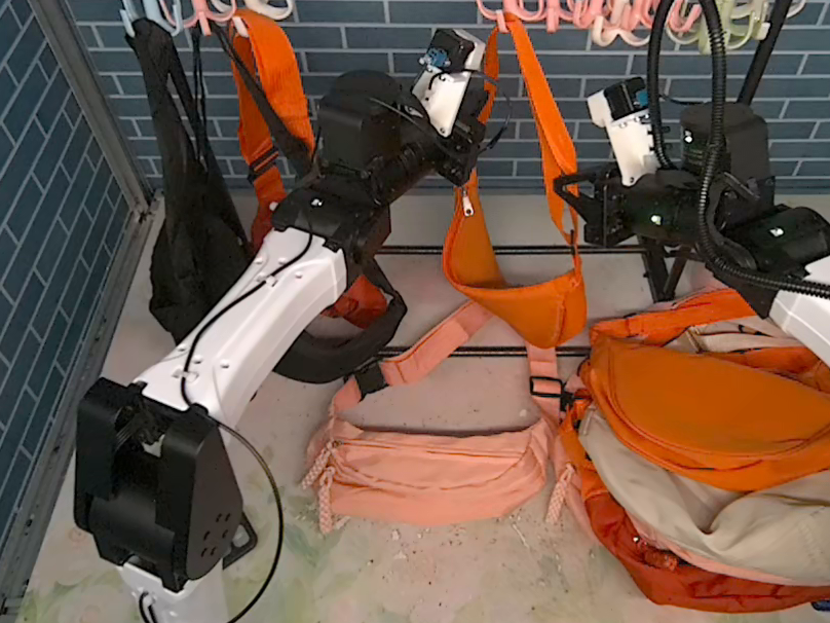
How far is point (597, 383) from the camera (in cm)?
88.6
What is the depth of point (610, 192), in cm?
68.1
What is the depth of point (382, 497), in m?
0.87
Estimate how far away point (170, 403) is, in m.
0.48
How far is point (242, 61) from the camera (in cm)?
73.4
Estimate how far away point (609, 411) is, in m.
0.85
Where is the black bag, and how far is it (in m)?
(205, 229), 0.875 m
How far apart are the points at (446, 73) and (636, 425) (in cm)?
42.1
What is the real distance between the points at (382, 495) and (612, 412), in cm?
27.8
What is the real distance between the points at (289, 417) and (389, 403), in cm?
13.2
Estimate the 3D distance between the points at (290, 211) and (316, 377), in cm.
42.5
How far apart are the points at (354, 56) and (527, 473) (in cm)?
61.4
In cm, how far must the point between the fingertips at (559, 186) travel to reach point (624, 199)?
10.2
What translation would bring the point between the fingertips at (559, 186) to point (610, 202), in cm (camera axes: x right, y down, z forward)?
3.5, 2.4, -9.8
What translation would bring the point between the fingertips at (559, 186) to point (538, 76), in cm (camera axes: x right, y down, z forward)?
-2.5, -10.2, -4.8
